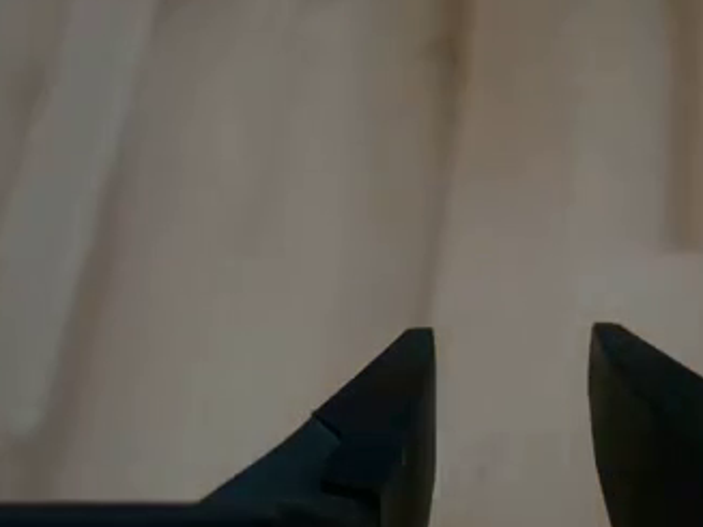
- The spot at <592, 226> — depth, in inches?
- 8 inches
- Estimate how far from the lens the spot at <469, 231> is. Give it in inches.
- 9 inches
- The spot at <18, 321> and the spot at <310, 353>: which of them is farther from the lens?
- the spot at <18, 321>
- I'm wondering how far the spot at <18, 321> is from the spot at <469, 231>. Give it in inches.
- 7 inches
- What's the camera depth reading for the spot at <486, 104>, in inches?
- 9 inches
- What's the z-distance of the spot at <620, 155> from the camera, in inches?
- 9 inches
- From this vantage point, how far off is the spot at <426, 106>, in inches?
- 10 inches
